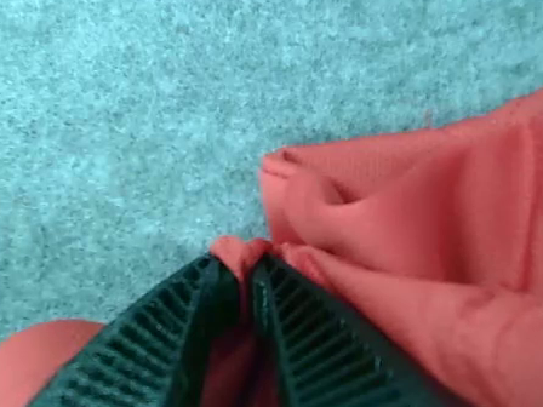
1. Depth estimate for the spot at pixel (259, 380), please.
13 cm.
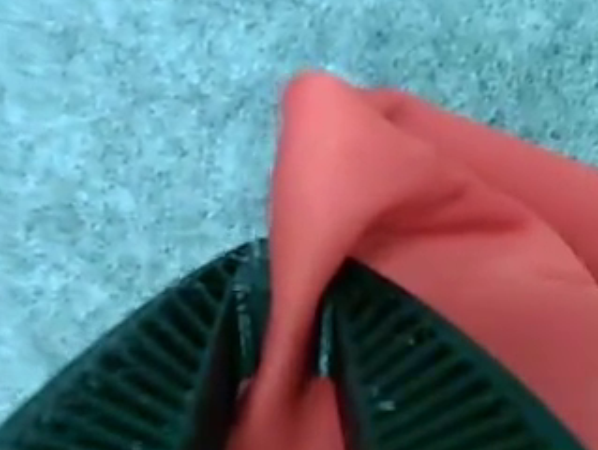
2. Depth estimate for the red shirt @ (589, 308), please.
14 cm.
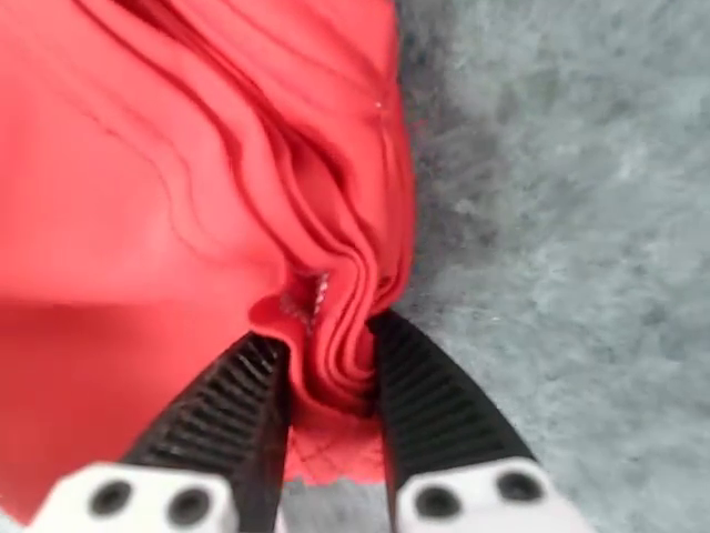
3. Depth estimate for the spot at pixel (418, 164), please.
12 cm.
